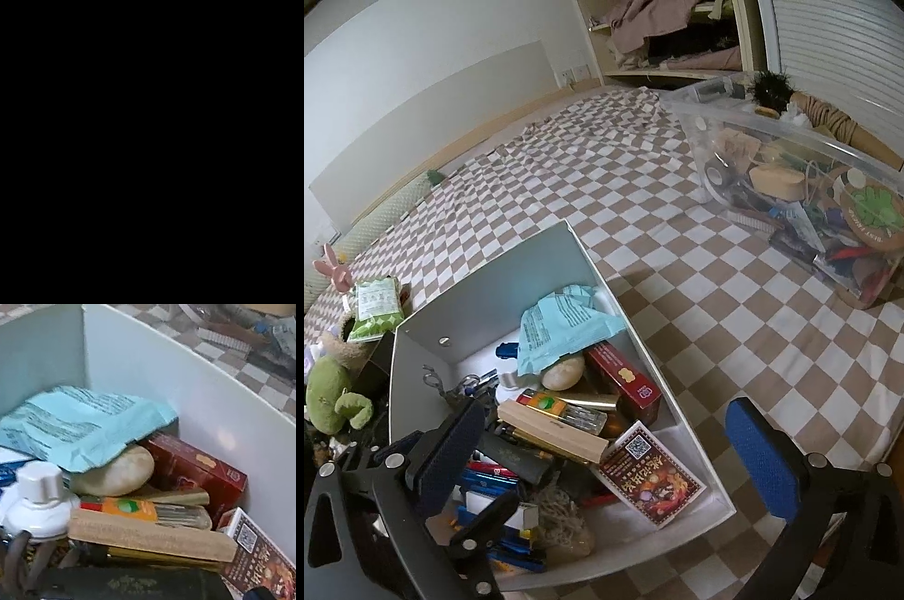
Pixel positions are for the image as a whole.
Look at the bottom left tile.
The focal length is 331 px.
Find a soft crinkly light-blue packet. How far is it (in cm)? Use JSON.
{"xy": [78, 426], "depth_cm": 23.1}
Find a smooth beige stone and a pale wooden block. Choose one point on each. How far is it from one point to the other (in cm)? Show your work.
Smooth beige stone: at (115, 474), depth ~ 20.7 cm
Pale wooden block: at (153, 539), depth ~ 17.4 cm
Gap in the image plane ~ 4.1 cm
Depth gap = 20.7 - 17.4 = 3.3 cm
Straight-line distance = sqrt(gap in the image plane**2 + depth gap**2) = sqrt(4.1**2 + 3.3**2) = 5.3 cm
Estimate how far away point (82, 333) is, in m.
0.279
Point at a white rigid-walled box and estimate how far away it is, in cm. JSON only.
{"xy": [292, 472], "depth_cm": 18.9}
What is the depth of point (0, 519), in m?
0.227
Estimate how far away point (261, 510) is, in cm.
23.4
